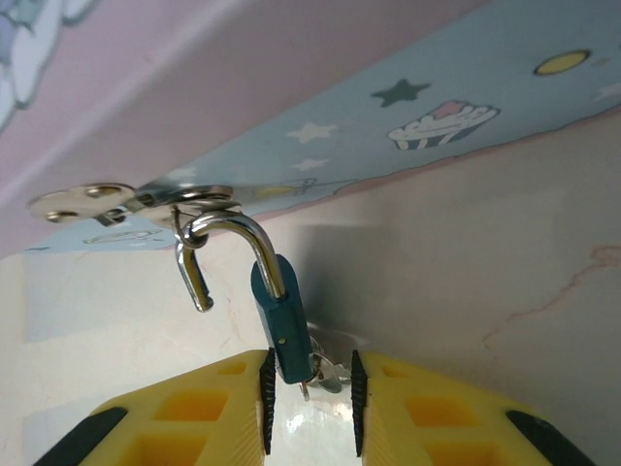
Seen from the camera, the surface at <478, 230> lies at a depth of 9 centimetres.
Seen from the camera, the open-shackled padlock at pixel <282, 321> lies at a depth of 9 centimetres.
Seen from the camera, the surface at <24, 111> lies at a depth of 5 centimetres.
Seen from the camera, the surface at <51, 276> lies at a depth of 24 centimetres.
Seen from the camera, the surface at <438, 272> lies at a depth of 9 centimetres.
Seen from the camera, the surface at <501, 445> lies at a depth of 6 centimetres.
